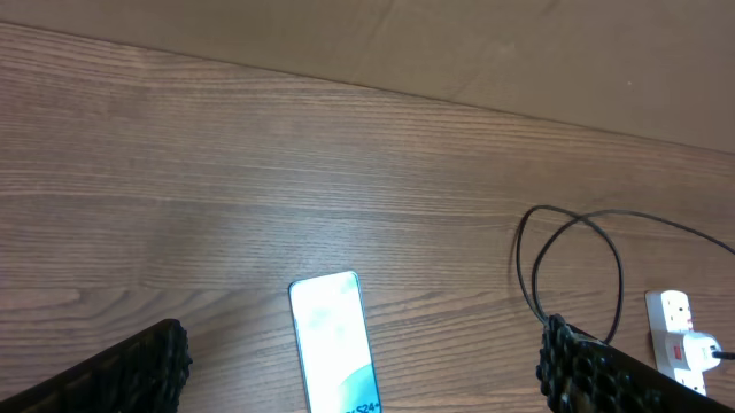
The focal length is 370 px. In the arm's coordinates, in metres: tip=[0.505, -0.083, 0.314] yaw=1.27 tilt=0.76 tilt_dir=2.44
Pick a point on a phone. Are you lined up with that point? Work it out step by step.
Phone: pixel (340, 380)
Spot straight below the gripper: (260, 303)
Error right in the picture ≈ 0.086 m
Error up in the picture ≈ -0.078 m
Picture right, in the arm's axes = (cos(yaw), sin(yaw)) = (cos(1.27), sin(1.27)) = (0.296, 0.955)
Picture up, in the arm's axes = (-sin(yaw), cos(yaw)) = (-0.955, 0.296)
Move = error right × picture right + error up × picture up = 0.086 × (0.296, 0.955) + (-0.078) × (-0.955, 0.296) = (0.100, 0.059) m
Goal = tip + move = (0.505, -0.083) + (0.100, 0.059) = (0.605, -0.024) m
Length of the move = √(0.100² + 0.059²) = 0.116 m
Lined up (within 0.02 m)? 0.116 ≥ 0.02, so no
